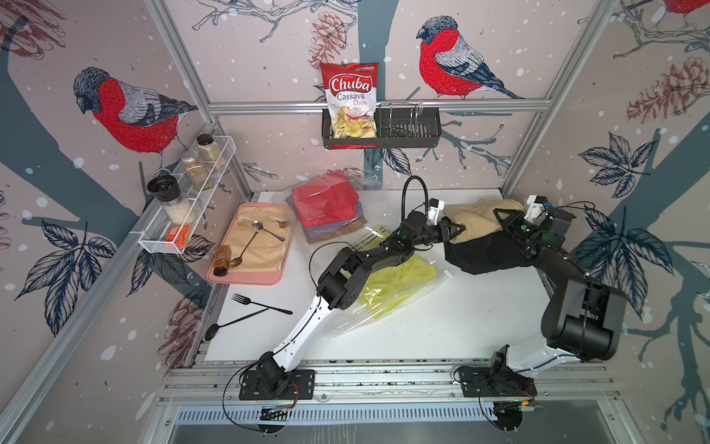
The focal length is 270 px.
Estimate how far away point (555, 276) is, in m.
0.574
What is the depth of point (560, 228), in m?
0.683
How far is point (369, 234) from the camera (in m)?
1.019
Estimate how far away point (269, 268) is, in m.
0.971
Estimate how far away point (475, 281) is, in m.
0.947
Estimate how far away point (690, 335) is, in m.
0.570
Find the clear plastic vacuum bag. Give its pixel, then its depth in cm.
(324, 205), 105.9 cm
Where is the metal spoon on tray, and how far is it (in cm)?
(259, 226), 109.5 cm
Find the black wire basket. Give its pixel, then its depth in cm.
(399, 125), 109.4 cm
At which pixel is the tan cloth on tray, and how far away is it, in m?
(260, 235), 1.078 m
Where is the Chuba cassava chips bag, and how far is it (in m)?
(351, 98), 0.838 m
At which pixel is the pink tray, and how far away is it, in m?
(255, 249), 1.033 m
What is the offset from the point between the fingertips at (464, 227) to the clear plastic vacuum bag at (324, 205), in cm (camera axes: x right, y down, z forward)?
-49.3, -7.8, 16.1
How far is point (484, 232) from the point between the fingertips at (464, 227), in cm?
6.5
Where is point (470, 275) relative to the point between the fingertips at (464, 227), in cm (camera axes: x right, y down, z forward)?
3.8, 16.9, 4.9
